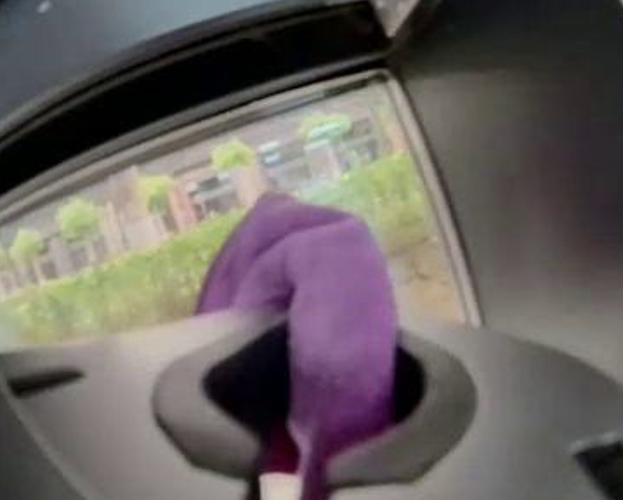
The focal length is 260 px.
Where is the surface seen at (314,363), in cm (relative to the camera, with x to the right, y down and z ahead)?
(0.1, 3.5, 8.2)

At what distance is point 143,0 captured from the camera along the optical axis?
0.045 meters

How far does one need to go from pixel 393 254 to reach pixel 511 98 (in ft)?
0.398

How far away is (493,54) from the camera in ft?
0.202

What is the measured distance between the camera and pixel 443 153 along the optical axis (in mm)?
118

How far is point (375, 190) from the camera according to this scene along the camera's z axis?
0.163 metres

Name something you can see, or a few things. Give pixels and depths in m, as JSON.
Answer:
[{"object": "purple cloth", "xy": [316, 306], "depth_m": 0.084}]

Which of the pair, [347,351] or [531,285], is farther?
[531,285]

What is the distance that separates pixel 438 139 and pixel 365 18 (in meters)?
0.077

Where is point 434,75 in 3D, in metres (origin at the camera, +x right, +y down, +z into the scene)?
(0.056, -0.075, 0.092)

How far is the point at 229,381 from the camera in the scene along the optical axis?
0.251 ft

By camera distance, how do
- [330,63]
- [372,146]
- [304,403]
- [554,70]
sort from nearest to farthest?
[554,70] → [304,403] → [330,63] → [372,146]

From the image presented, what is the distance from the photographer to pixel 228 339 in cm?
8.2

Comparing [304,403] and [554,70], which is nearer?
[554,70]

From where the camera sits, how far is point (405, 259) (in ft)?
0.578

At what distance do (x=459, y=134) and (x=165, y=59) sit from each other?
137mm

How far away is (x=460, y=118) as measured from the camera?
0.312 feet

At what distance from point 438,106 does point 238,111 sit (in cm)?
10.9
